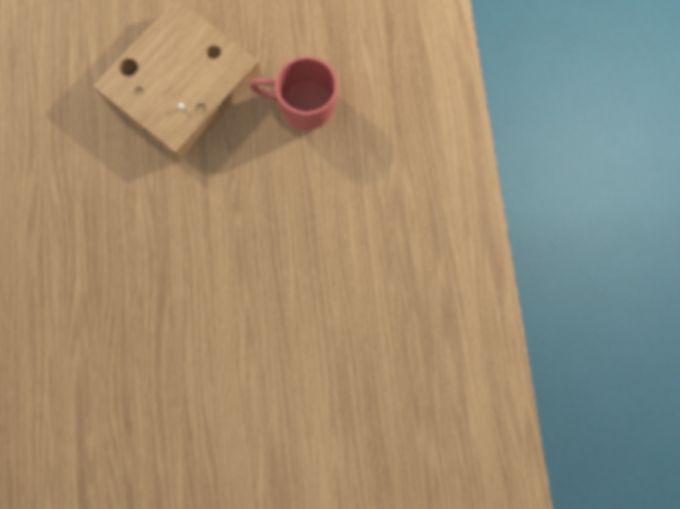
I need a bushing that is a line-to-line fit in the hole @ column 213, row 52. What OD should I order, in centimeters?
2.2 cm.

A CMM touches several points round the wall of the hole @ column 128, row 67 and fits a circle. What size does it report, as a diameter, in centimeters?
2.8 cm.

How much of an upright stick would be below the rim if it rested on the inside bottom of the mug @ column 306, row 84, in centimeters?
6.7 cm.

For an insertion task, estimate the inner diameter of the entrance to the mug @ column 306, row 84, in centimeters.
7.8 cm.

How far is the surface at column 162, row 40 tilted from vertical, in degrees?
90 deg.

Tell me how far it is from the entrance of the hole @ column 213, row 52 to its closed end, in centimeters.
1.9 cm.

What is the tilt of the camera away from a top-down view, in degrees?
10 deg.

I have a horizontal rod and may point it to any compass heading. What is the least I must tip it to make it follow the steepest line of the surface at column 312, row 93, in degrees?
1 deg.

